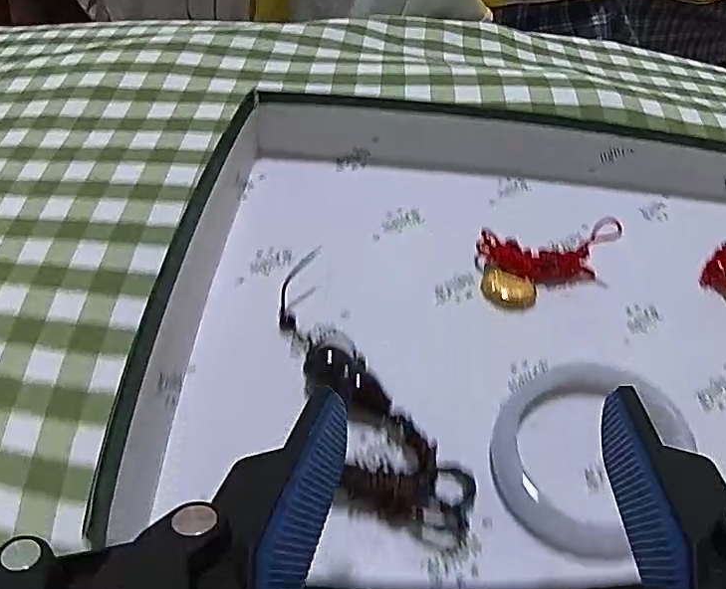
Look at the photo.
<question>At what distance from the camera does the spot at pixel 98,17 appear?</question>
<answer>113.9 centimetres</answer>
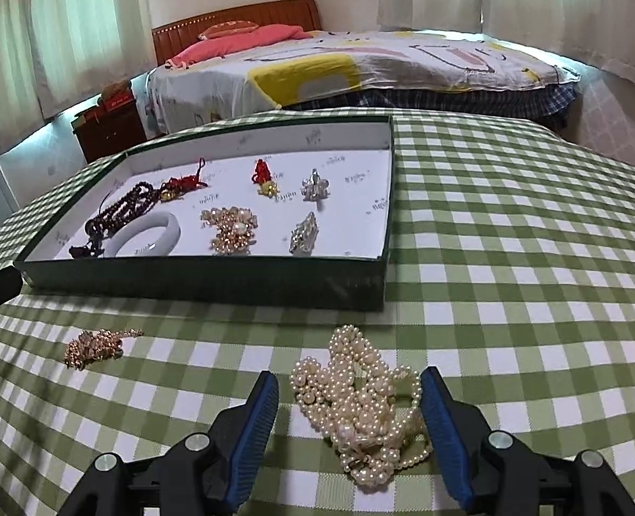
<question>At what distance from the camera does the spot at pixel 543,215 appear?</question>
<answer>20.6 centimetres</answer>
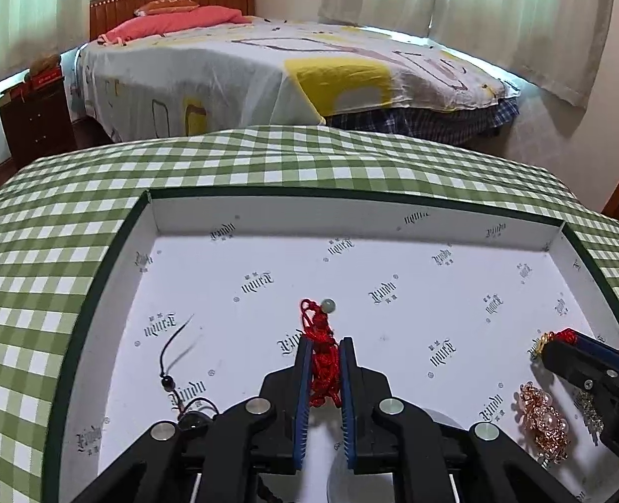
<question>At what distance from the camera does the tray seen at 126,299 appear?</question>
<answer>14.6 centimetres</answer>
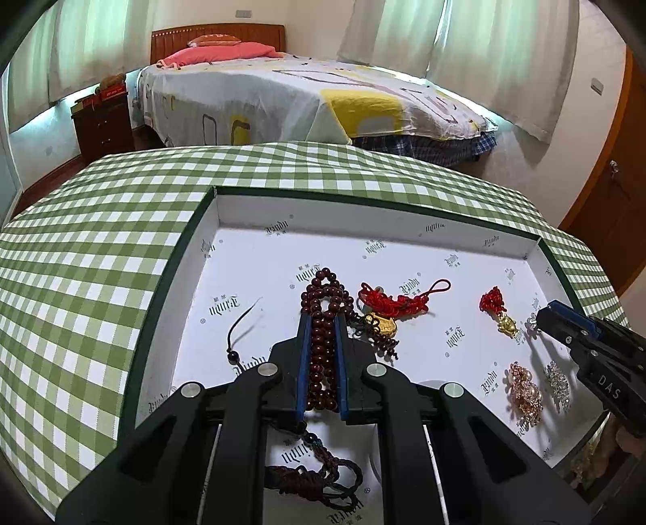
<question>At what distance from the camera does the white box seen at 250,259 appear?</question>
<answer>16.5 centimetres</answer>
